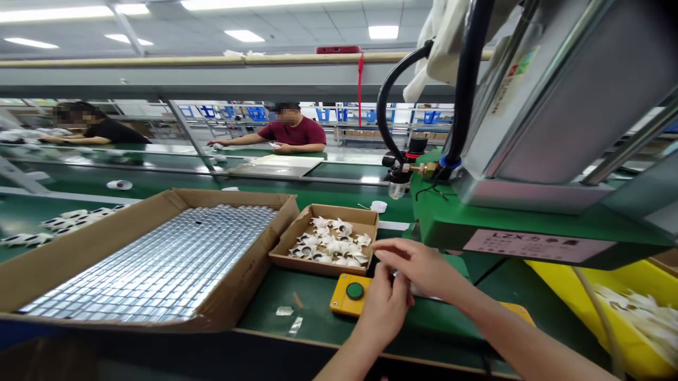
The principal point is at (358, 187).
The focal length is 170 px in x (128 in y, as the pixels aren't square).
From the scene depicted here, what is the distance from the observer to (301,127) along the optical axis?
56.44 inches

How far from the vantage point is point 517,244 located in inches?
4.19

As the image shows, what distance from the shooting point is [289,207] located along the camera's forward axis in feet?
1.461

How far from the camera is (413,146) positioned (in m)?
0.287

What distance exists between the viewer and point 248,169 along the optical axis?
89.3 cm

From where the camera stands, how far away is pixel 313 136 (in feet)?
4.692

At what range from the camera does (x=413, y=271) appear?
202 mm

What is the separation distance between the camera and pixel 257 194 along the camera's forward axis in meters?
0.497

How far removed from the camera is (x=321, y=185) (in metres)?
1.368

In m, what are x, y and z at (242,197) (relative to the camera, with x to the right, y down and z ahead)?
(-0.350, 0.039, 0.506)

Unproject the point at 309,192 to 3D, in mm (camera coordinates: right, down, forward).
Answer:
(-417, 56, 1446)
